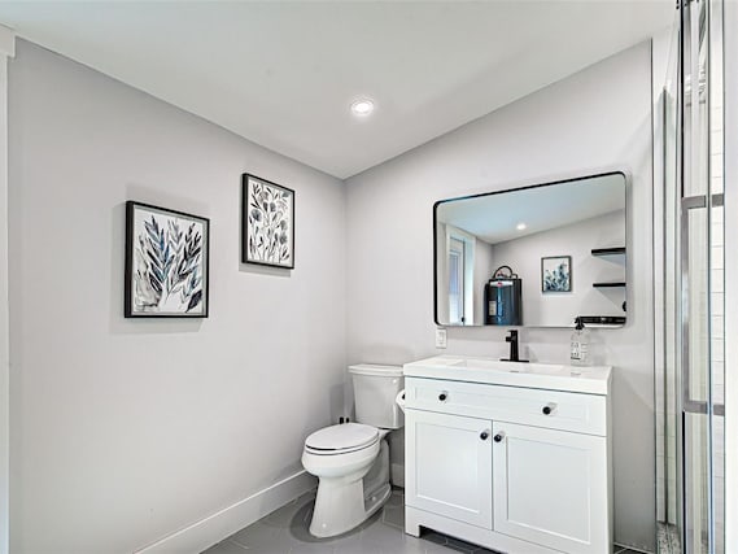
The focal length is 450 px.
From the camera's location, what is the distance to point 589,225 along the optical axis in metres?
2.38

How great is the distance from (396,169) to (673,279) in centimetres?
179

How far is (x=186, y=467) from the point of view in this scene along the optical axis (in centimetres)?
218

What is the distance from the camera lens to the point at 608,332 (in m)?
2.30

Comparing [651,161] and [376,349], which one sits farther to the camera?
[376,349]

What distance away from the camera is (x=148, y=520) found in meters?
2.01

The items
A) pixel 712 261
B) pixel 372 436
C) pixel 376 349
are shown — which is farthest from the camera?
pixel 376 349

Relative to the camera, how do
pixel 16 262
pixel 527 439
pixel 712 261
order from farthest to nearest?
1. pixel 527 439
2. pixel 16 262
3. pixel 712 261

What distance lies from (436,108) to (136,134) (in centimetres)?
152

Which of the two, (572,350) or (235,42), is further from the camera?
(572,350)

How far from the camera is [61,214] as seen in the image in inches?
68.6

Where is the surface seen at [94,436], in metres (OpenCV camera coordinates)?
(-1.09, 0.63, 1.83)

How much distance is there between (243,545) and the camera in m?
2.27

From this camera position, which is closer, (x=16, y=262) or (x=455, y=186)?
(x=16, y=262)

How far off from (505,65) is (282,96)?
1.11m

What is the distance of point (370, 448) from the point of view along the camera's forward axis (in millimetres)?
2497

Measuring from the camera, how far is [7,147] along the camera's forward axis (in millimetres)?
1586

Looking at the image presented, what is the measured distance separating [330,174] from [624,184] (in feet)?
6.05

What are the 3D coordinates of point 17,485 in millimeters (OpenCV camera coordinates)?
(-1211, 721, 1597)

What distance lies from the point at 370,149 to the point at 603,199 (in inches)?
55.5

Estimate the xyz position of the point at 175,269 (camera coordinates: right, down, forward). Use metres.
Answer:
(-0.90, -0.04, 2.13)

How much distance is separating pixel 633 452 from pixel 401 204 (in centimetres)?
194

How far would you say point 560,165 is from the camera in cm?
247
